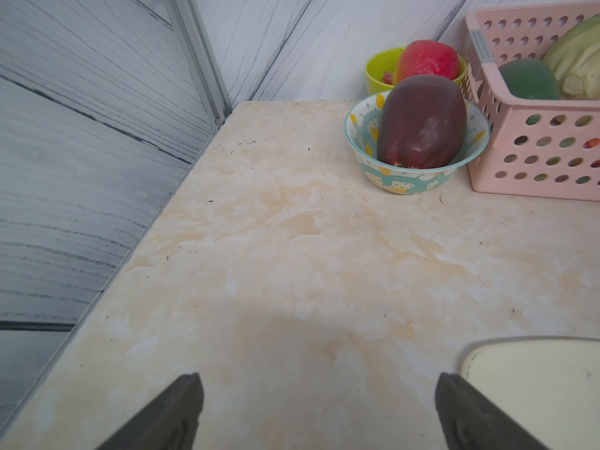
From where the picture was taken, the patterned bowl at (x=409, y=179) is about 19.9 centimetres away.
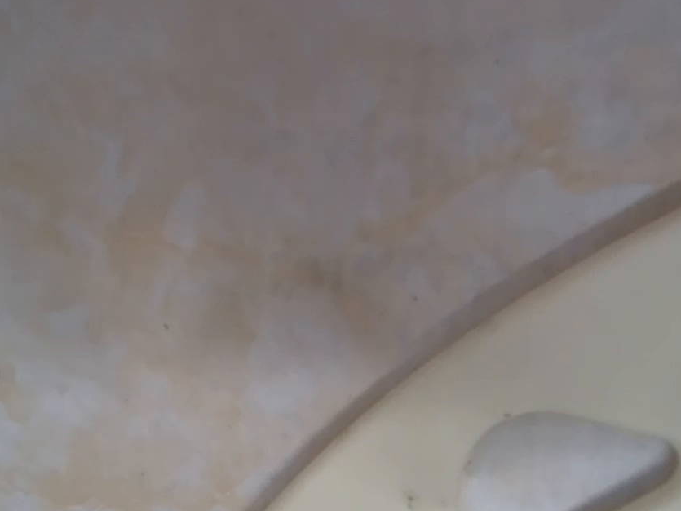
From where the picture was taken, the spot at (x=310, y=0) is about 9.9 centimetres away.
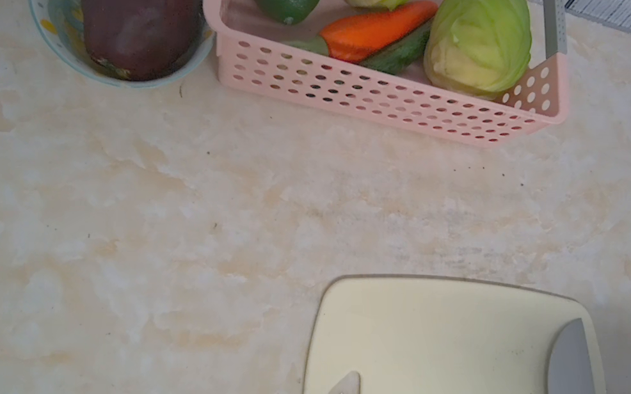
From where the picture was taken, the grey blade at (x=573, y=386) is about 39.5 centimetres away.
